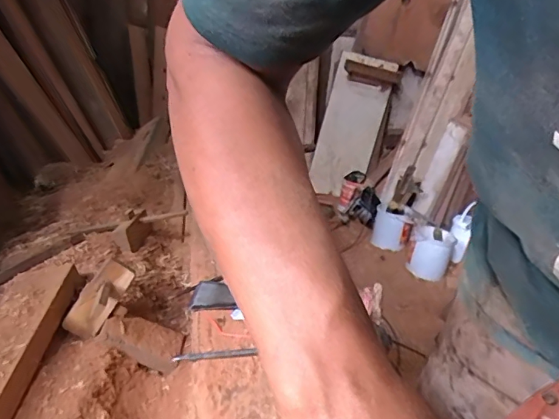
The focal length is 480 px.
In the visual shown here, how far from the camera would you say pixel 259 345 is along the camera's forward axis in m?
0.25

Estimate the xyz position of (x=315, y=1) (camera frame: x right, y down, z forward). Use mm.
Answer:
(19, -108, 251)

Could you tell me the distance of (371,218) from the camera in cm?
262.3

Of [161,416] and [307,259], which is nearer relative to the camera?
[307,259]

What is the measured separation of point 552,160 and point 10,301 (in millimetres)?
787

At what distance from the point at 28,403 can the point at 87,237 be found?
474mm

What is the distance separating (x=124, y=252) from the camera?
1000 mm

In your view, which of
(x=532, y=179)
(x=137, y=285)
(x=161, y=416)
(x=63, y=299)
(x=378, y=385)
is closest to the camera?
(x=378, y=385)

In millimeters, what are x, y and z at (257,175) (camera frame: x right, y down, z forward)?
(-13, -20, 276)

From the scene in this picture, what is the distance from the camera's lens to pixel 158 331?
2.617ft

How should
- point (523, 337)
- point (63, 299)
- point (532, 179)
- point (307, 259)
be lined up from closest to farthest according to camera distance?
point (307, 259)
point (532, 179)
point (523, 337)
point (63, 299)

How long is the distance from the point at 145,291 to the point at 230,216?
0.69 meters

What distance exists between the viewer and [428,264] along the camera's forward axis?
226.1cm

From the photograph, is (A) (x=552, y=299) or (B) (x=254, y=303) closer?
(B) (x=254, y=303)

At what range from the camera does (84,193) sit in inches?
54.04

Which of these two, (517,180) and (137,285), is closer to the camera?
(517,180)

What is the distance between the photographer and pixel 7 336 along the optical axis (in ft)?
2.21

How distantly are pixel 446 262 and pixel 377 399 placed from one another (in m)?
2.19

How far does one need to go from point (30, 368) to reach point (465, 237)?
2221mm

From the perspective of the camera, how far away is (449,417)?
52.2cm

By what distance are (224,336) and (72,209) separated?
87.6 cm

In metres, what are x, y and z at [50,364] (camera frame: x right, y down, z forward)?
(-0.332, 0.224, 0.670)

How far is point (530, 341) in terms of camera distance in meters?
0.46
